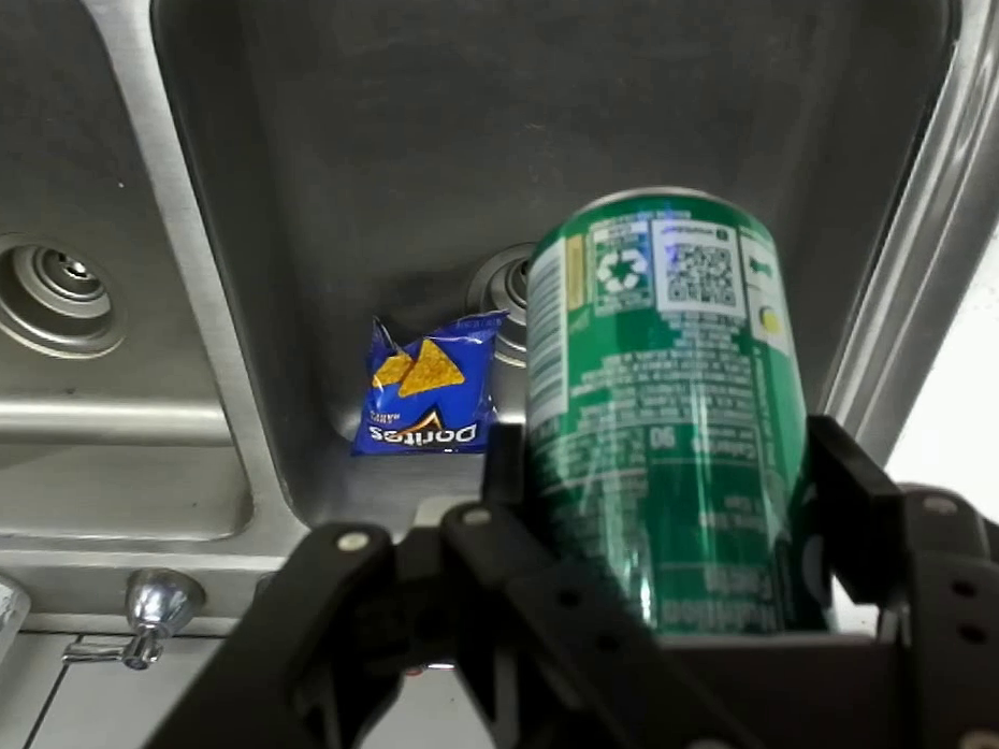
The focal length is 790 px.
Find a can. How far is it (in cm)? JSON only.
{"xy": [668, 487], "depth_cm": 13.2}
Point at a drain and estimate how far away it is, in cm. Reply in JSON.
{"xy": [39, 286], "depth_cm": 58.4}
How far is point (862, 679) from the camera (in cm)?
9.0
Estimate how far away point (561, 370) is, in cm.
15.3
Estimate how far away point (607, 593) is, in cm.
9.7
